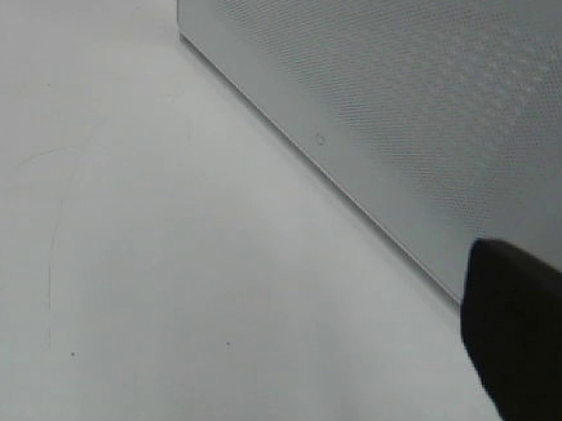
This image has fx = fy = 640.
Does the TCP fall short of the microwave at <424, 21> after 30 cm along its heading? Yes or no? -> no
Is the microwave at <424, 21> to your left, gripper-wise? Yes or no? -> no
